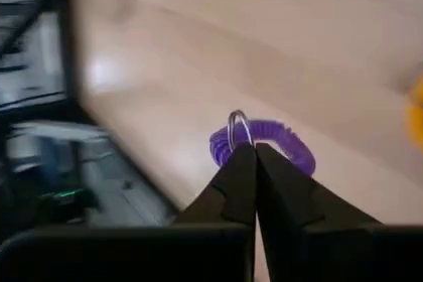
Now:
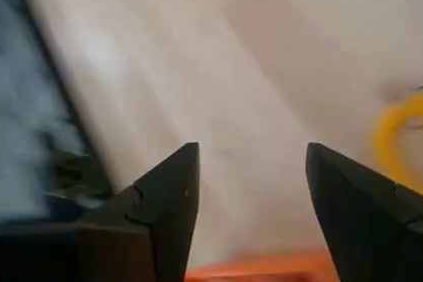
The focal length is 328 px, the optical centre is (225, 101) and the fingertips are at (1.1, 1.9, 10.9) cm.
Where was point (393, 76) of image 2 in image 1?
[396, 66]
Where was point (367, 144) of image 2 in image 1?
[410, 138]
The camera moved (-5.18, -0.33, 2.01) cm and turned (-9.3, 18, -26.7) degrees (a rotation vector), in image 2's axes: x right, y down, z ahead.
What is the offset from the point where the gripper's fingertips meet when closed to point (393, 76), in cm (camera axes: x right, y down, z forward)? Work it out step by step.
In image 1: (396, 66)
Lens distortion: small
Without the rotation = (396, 66) rotated by (9.3, -18, 26.7) degrees = (294, 71)
Disparity in x = 294 − 393 = -99 px
Pixels from centre = 294 − 225 = 69 px
Depth = (focal length × move right − pixels from centre × move ahead) / disparity = (328 × (-5.18) − 69 × 2.01) / (-99) = (-1699.04 − 138.69) / (-99) = -1837.73 / (-99) = 18.6 cm
Right of the camera = (x − centre x) × depth / focal length = (393 − 225) × 18.6 / 328 = 9.5 cm
Down from the camera = (y − centre y) × depth / focal length = (76 − 101) × 18.6 / 328 = -1.4 cm
Offset = (right, down, depth) − fingertips = (9.5, -1.4, 18.6) − (1.1, 1.9, 10.9) = (8.4, -3.3, 7.7) cm
Between the fingers? no
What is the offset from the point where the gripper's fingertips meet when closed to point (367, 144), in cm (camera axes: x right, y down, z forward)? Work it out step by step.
In image 1: (410, 138)
Lens distortion: small
Without the rotation = (410, 138) rotated by (9.3, -18, 26.7) degrees = (273, 133)
Disparity in x = 273 − 367 = -94 px
Pixels from centre = 273 − 225 = 48 px
Depth = (focal length × move right − pixels from centre × move ahead) / disparity = (328 × (-5.18) − 48 × 2.01) / (-94) = (-1699.04 − 96.48) / (-94) = -1795.52 / (-94) = 19.1 cm
Right of the camera = (x − centre x) × depth / focal length = (367 − 225) × 19.1 / 328 = 8.3 cm
Down from the camera = (y − centre y) × depth / focal length = (144 − 101) × 19.1 / 328 = 2.5 cm
Offset = (right, down, depth) − fingertips = (8.3, 2.5, 19.1) − (1.1, 1.9, 10.9) = (7.2, 0.6, 8.2) cm
Between the fingers? no
